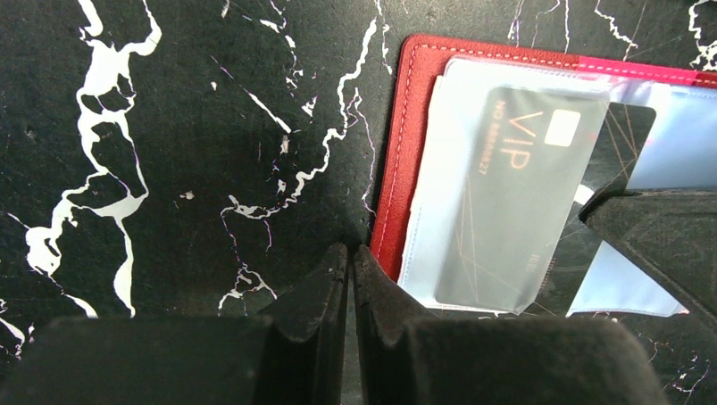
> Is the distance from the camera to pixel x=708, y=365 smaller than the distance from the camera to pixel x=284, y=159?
No
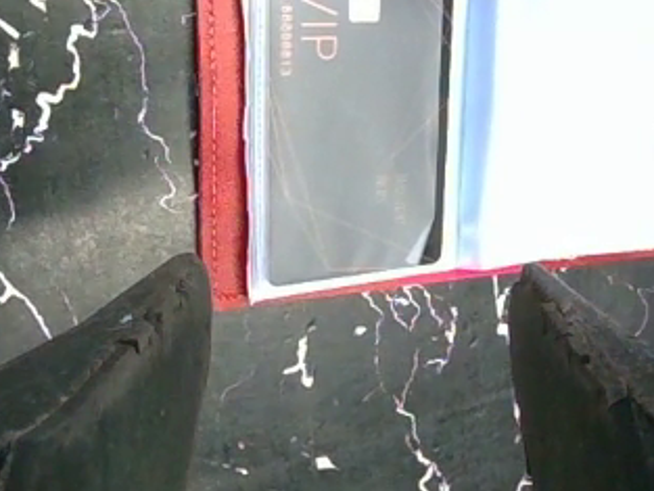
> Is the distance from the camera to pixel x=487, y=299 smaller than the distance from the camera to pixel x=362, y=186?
No
